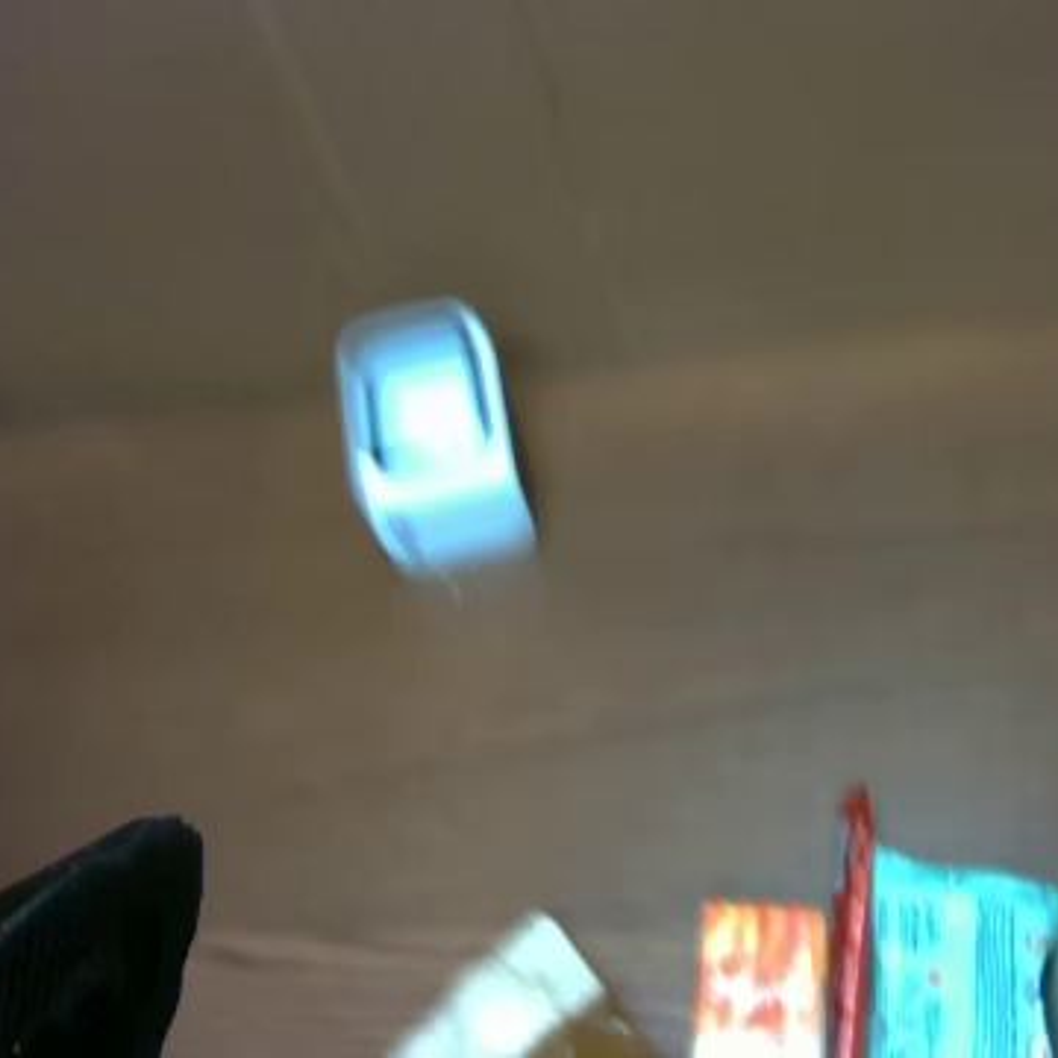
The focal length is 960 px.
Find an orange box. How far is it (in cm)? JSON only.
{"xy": [765, 938], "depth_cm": 38.7}
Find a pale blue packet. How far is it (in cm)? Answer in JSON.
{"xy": [968, 924], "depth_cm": 37.6}
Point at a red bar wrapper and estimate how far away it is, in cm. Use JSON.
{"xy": [856, 809], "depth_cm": 41.5}
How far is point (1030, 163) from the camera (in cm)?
52.3
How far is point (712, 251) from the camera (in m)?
0.58
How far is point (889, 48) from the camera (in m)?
0.48
